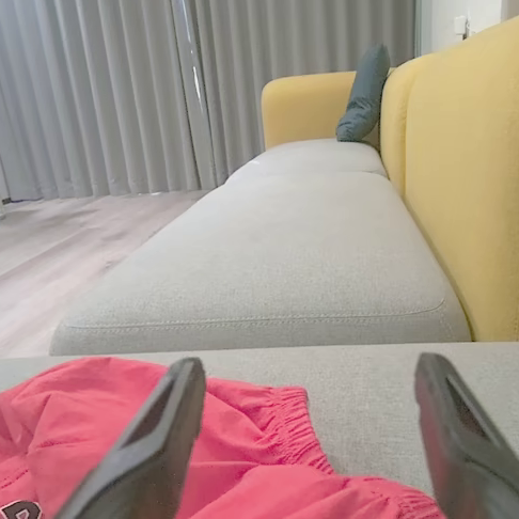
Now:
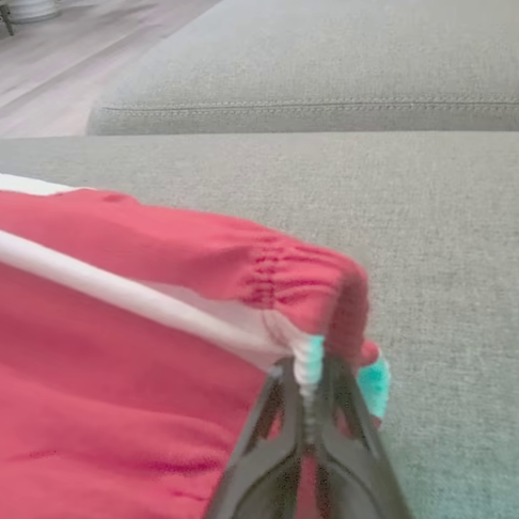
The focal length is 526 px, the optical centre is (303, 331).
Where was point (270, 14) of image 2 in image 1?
[200, 250]
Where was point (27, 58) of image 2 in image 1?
out of view
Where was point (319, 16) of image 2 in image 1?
[237, 253]
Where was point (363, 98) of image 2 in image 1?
[270, 316]
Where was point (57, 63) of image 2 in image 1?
[2, 263]
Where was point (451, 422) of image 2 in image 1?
out of view
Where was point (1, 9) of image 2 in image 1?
out of view
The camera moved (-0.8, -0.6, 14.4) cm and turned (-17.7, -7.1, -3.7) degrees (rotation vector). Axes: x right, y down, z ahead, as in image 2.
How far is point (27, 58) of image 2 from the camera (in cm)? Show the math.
Same point in image 1: out of view, so can't triangulate
Depth by eye ≈ 221.6 cm
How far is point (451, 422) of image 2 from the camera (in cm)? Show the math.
Same point in image 1: out of view, so can't triangulate
Depth by eye ≈ 13.4 cm
